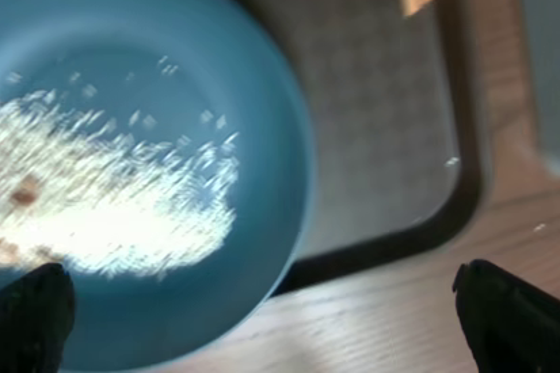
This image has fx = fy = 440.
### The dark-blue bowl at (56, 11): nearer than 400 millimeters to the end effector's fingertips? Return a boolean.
True

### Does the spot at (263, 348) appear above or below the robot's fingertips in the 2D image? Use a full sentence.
In the 2D image, the spot at (263, 348) is below the robot's fingertips.

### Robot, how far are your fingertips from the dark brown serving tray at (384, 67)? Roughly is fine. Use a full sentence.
The dark brown serving tray at (384, 67) sits 0.18 meters from the gripper's fingertips.

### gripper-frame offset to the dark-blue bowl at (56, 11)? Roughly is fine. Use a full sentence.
The TCP reaches the dark-blue bowl at (56, 11) after a tool-frame translation of 0.10 meters left, 0.03 meters up and 0.15 meters forward.

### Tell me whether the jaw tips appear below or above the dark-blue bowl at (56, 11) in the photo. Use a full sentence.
In the photo, the jaw tips are below the dark-blue bowl at (56, 11).

